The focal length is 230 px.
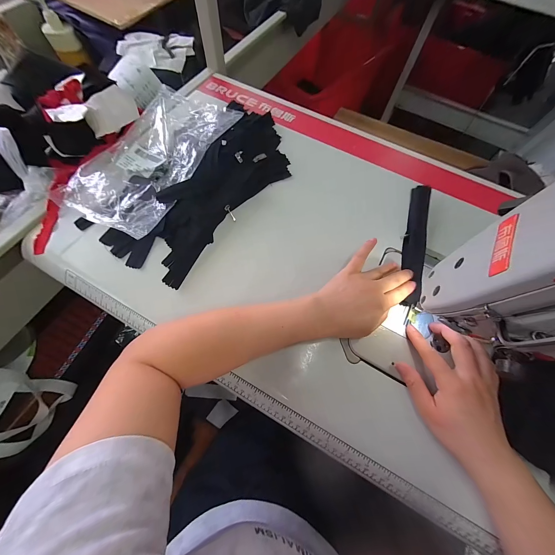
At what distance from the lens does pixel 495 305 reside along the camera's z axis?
18.4cm

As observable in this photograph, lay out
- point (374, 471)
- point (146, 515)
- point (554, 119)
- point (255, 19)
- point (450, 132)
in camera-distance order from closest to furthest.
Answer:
1. point (146, 515)
2. point (374, 471)
3. point (255, 19)
4. point (554, 119)
5. point (450, 132)

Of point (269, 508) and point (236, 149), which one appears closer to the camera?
point (269, 508)

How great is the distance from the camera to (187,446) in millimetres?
493

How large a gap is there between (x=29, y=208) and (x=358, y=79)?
6.025 feet

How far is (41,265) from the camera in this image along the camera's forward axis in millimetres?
353

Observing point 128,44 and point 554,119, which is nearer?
point 128,44

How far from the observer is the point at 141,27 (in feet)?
2.120

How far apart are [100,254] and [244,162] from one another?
269 millimetres

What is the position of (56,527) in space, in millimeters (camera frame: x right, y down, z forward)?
(-118, 133, 124)

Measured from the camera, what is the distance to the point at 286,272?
1.308ft

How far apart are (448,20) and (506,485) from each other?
2.144m

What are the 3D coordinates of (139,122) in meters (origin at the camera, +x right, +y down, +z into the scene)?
(-0.254, -0.285, 0.430)

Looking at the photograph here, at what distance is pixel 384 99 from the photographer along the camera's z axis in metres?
1.350

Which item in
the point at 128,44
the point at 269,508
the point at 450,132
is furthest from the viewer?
the point at 450,132

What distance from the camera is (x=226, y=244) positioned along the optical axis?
37.6 centimetres

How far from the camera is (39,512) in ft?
0.419

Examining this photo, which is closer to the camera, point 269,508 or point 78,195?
point 269,508

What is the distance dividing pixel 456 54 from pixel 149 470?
219.5cm

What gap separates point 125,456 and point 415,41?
1.739 meters

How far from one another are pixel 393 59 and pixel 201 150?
1428mm

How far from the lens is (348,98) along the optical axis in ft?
5.115

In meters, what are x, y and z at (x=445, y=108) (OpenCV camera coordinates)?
(1.011, -1.017, 1.399)
